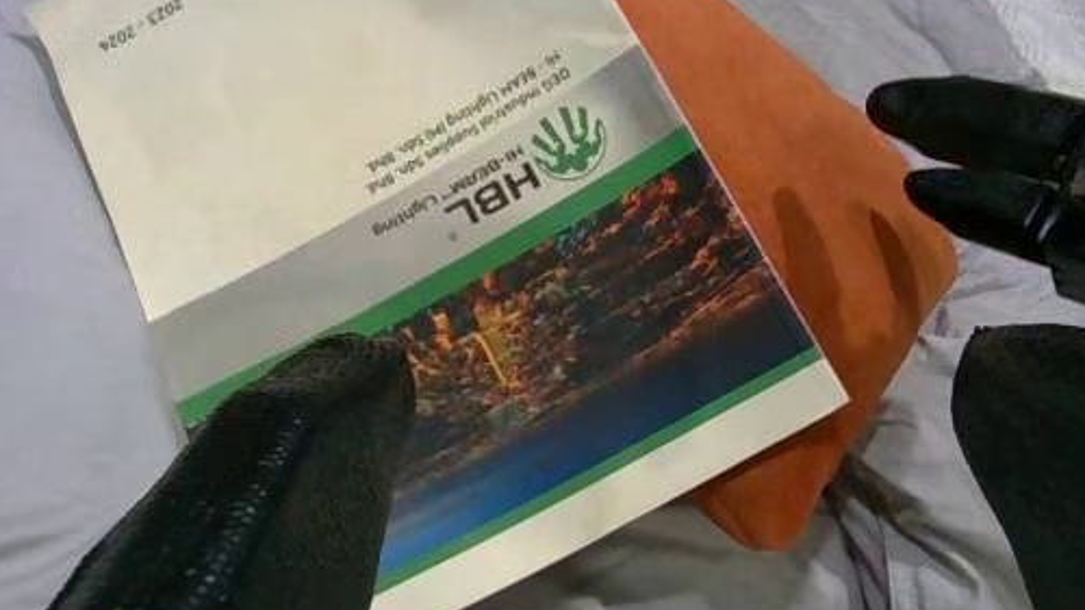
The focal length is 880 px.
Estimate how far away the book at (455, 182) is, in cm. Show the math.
Real span ≈ 19.5 cm
Endpoints: (162, 355), (652, 67)
Span in pixels = √((652 - 162)² + (355 - 67)²) = 568 px
Depth = focal length · real span / span in pixels = 880 · 19.5 / 568 = 30.2 cm
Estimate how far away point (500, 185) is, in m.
0.304
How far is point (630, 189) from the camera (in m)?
0.300
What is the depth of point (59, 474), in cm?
26.7
